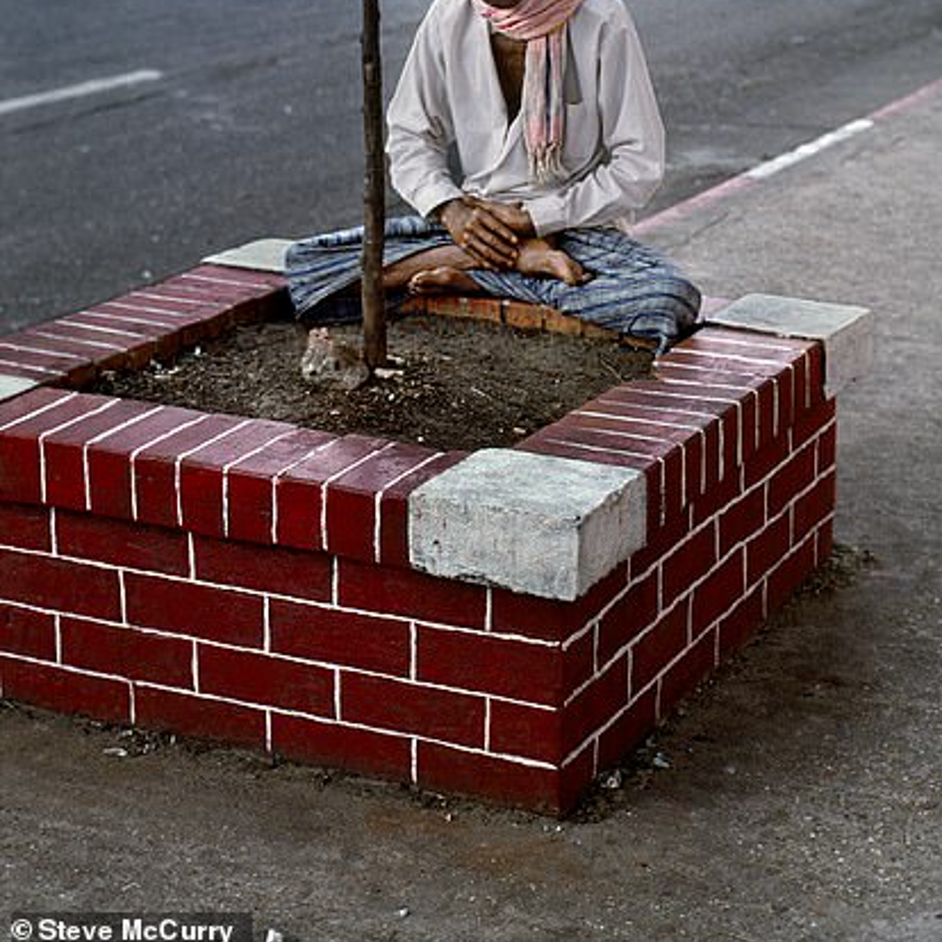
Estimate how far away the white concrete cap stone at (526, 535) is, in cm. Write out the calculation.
Edges: (407, 503), (645, 544)
True size ≈ 40.5 cm
Size in pixels = √((645 - 407)² + (544 - 503)²) = 242 px
Focal length ≈ 2280 px
Distance = focal length × true size / size in pixels = 2280 × 40.5 / 242 = 381.6 cm
